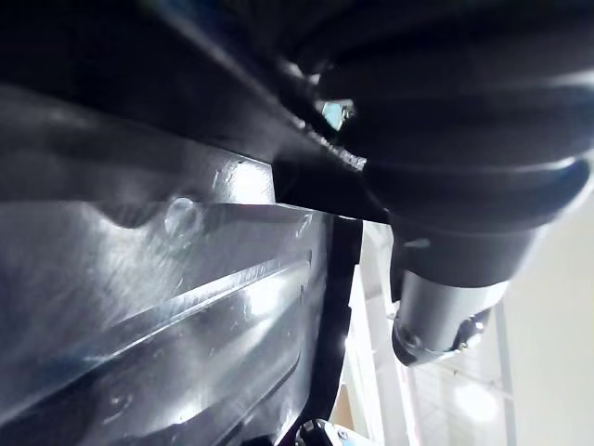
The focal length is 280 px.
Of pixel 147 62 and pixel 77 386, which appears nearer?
pixel 147 62

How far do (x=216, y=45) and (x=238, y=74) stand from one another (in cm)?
1.0

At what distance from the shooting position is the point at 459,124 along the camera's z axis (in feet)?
0.170

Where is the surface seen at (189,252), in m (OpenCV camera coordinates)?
(-0.049, 0.009, 0.122)

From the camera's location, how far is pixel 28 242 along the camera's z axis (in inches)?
3.10

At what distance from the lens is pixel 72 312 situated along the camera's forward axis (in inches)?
3.56

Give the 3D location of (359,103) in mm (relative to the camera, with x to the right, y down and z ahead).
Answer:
(12, -28, 62)

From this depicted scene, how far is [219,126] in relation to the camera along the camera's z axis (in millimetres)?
99

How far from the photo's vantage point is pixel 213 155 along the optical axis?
0.115 meters

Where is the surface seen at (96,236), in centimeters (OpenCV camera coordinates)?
(-6.8, 0.1, 9.2)

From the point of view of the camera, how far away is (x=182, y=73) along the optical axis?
2.98 inches

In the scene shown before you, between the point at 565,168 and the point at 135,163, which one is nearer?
the point at 565,168

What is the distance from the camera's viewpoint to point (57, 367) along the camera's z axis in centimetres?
8.9

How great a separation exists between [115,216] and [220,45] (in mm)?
66

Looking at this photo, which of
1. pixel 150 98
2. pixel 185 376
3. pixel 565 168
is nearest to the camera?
pixel 565 168

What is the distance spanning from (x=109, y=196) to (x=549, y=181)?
4.63 inches

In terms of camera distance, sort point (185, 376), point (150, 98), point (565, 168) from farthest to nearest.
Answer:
1. point (185, 376)
2. point (150, 98)
3. point (565, 168)

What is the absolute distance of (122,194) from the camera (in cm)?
9.6

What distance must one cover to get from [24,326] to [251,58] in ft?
0.321

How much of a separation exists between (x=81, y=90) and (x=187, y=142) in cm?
3.3

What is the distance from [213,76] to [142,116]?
1.14 inches

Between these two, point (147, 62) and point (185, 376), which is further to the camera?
point (185, 376)

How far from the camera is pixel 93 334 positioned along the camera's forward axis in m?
0.096
